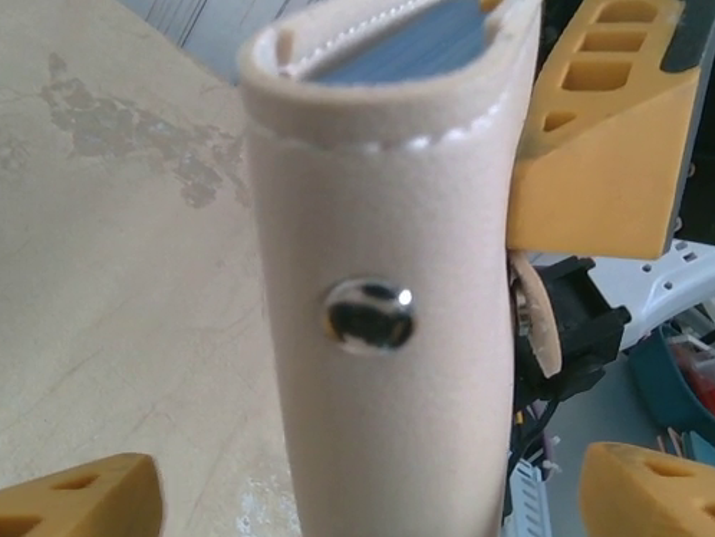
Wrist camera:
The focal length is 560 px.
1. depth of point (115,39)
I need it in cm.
51.7 cm.
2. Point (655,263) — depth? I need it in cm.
39.0 cm.
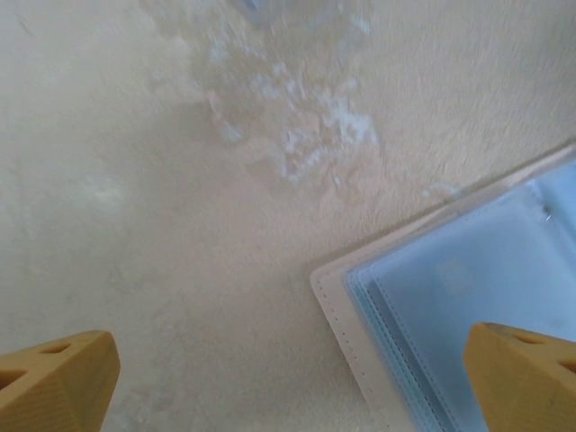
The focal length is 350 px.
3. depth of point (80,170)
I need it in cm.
17.2 cm.
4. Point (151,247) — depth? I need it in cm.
15.7 cm.
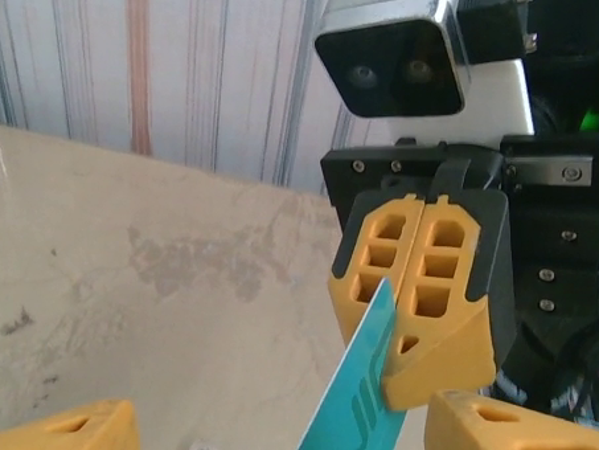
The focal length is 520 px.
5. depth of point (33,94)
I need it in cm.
76.2 cm.
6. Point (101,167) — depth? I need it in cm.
67.9 cm.
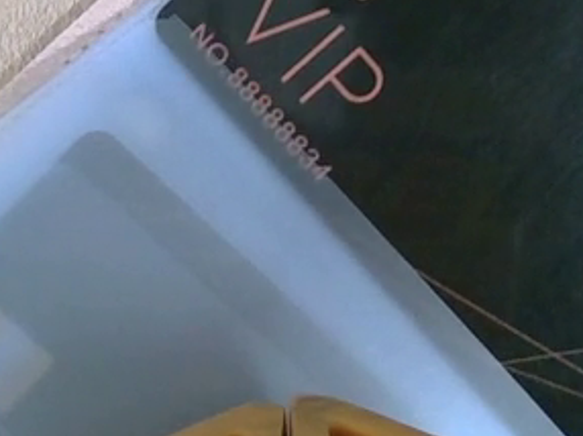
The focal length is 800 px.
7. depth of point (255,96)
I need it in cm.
9.5 cm.
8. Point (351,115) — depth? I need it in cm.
9.5 cm.
